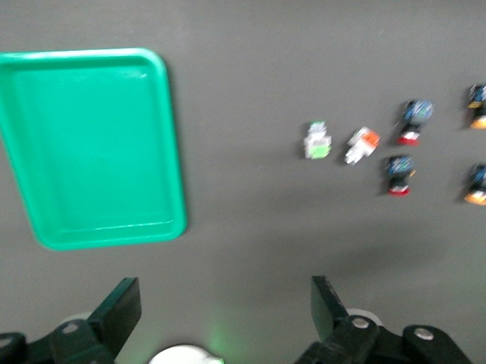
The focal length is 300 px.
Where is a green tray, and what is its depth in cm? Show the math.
Pixel: (86, 124)
Edge pixels: (81, 51), (100, 245)
Size in the image = sqrt((100 - 81)^2 + (245 - 51)^2) = 195 px
Real size: about 33.6 cm
Depth = focal length * real size / size in the image = 300 * 33.6 / 195 = 51.7 cm
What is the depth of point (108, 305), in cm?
12.1
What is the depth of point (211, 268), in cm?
61.7
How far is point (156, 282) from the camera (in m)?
0.615
